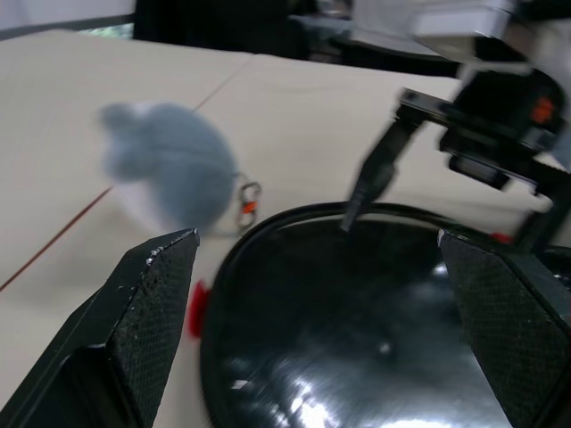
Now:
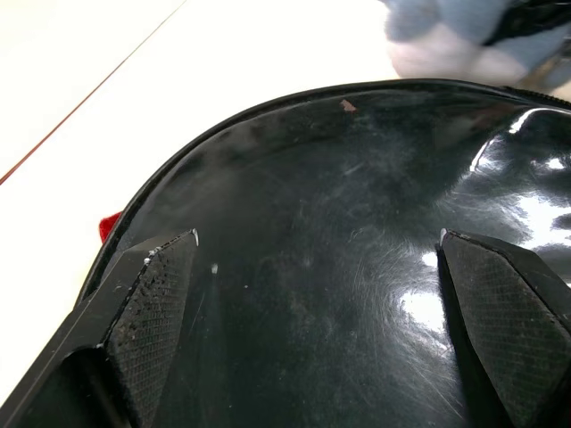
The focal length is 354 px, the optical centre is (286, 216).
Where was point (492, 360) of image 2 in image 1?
on the gripper
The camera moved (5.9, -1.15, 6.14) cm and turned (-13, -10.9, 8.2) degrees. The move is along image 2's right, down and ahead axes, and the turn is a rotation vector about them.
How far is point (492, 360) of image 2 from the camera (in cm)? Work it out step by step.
In image 1: it moves with the camera, so can't triangulate
Depth ≈ 7.6 cm
